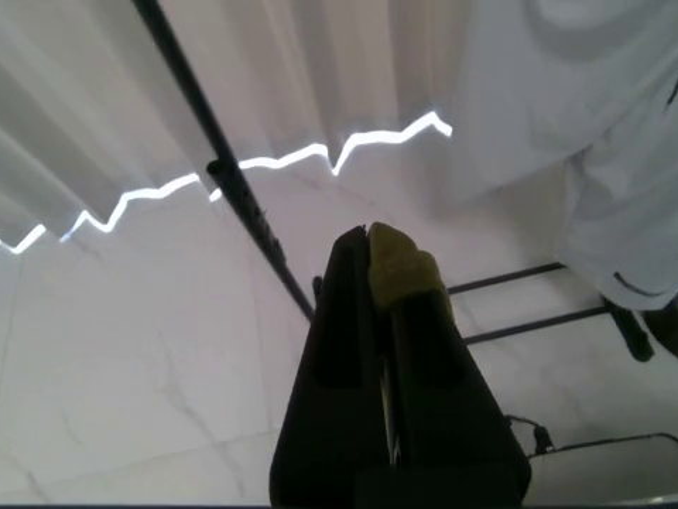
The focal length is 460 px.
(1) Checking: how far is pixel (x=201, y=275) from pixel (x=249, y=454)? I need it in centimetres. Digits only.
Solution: 54.4
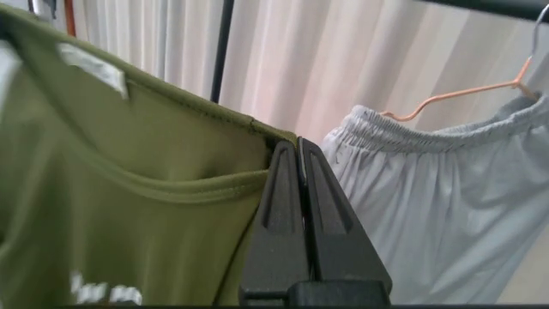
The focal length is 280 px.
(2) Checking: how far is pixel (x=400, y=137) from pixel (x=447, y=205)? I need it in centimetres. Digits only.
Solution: 14.4
